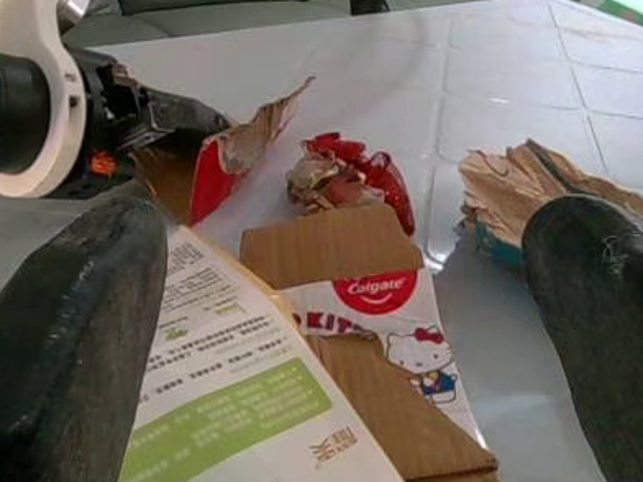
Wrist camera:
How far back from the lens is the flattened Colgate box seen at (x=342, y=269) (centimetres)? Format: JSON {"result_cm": 27.2}
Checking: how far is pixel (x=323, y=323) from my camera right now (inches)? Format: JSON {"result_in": 10.2}
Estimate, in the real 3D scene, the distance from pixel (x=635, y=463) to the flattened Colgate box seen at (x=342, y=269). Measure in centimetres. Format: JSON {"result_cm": 19.6}
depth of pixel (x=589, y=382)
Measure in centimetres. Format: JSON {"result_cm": 8.8}
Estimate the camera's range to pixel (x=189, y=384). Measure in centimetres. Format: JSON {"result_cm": 21.0}
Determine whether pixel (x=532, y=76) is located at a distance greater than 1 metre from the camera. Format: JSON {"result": false}
